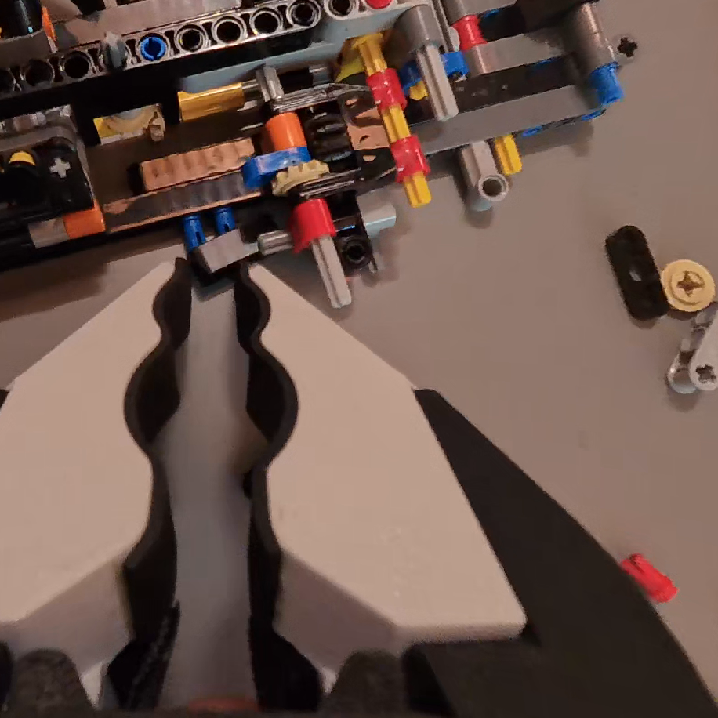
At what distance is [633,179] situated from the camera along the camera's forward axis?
181 millimetres

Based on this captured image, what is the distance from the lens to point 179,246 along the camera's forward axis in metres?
0.15

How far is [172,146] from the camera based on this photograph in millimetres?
148

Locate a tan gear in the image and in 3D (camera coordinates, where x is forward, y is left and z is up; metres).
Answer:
(674, 284), at (0.174, -0.071, 0.019)

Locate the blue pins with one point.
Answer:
[195, 235]

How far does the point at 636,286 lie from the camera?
6.78 inches

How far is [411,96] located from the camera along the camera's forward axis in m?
0.15
